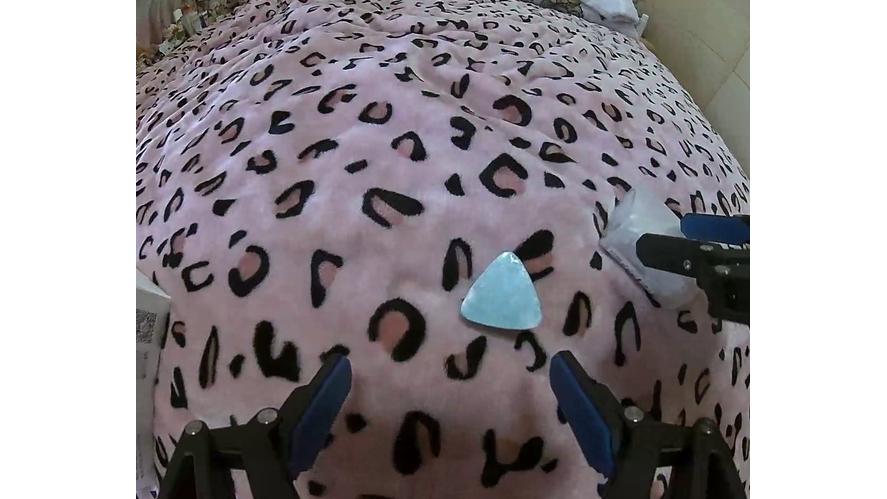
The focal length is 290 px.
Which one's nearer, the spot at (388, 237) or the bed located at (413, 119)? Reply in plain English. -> Out of the spot at (388, 237) and the bed located at (413, 119), closest to the camera is the spot at (388, 237).
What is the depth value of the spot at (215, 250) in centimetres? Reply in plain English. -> From the viewpoint of this photo, the spot at (215, 250) is 16.3 cm away.
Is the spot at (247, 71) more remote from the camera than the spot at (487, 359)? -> Yes.
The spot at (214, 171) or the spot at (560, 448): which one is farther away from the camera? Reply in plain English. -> Comparing the spot at (560, 448) and the spot at (214, 171), the more distant object is the spot at (214, 171).
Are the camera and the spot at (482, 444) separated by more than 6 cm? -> Yes.
